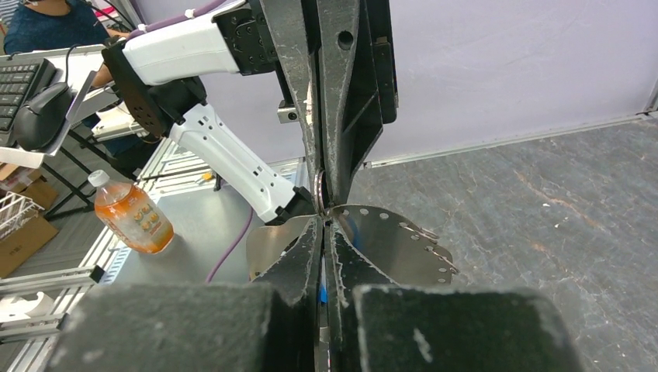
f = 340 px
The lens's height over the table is 48.8 centimeters.
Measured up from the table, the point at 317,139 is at 40.2 centimeters.
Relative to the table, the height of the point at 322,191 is 38.7 centimeters.
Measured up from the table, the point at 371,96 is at 39.5 centimeters.
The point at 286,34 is 44.0 centimeters above the table.
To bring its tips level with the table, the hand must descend 37.9 centimeters.
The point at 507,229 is 0.0 centimeters above the table.
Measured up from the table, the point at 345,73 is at 42.2 centimeters.
